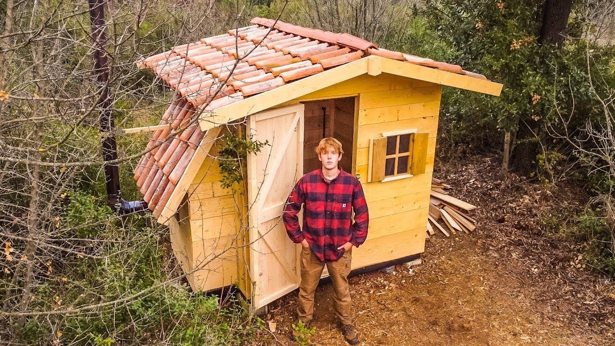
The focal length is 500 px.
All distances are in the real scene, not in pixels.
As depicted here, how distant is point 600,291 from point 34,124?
734cm

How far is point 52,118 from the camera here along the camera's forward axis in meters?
4.29

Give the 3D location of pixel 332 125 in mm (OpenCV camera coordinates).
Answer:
(390, -753, 7840)

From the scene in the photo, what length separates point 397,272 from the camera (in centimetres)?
695

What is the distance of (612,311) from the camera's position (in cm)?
609

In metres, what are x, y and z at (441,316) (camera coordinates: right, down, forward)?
(1.65, 1.77, 6.12)

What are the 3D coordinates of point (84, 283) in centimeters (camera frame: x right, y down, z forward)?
(-240, 119, 536)

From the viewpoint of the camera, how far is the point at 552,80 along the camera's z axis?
25.5 feet

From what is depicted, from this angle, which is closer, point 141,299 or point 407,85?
point 141,299

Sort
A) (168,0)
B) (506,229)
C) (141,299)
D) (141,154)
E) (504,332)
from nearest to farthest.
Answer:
(141,154) < (141,299) < (504,332) < (506,229) < (168,0)

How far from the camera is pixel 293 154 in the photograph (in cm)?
568

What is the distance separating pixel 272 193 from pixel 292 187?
1.07 feet

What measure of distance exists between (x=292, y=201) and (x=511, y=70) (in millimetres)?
4552

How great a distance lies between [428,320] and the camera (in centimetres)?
605

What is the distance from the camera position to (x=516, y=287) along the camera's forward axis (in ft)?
22.0

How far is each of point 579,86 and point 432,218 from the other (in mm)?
3047

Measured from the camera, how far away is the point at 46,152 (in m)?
3.69

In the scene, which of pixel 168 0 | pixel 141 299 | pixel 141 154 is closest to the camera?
pixel 141 154

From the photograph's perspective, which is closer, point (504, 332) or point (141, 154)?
point (141, 154)

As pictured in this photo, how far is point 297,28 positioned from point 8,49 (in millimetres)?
4300

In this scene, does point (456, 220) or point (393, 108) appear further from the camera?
point (456, 220)

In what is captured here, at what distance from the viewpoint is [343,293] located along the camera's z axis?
18.4ft

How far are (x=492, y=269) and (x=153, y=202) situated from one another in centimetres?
474
